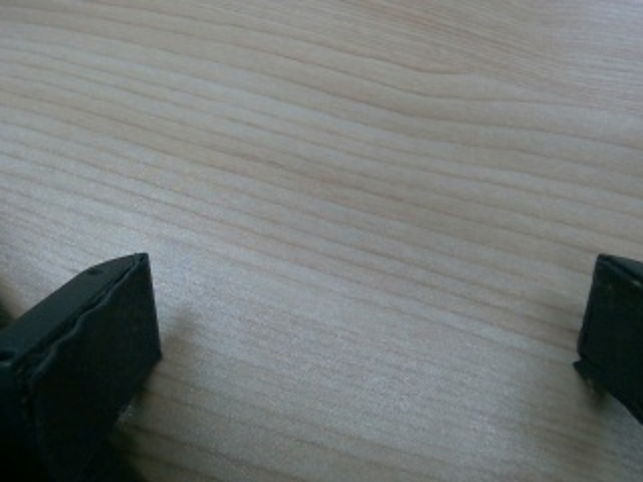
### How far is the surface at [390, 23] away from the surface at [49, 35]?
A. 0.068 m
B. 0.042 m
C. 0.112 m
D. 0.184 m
C

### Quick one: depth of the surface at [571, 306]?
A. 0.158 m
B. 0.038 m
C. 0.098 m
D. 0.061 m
C

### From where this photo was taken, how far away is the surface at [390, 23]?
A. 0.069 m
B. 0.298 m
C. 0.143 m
C

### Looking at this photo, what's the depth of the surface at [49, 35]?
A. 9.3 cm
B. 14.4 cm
B

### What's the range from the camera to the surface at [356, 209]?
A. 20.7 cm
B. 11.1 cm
B

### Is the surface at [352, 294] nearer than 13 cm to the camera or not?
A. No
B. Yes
B

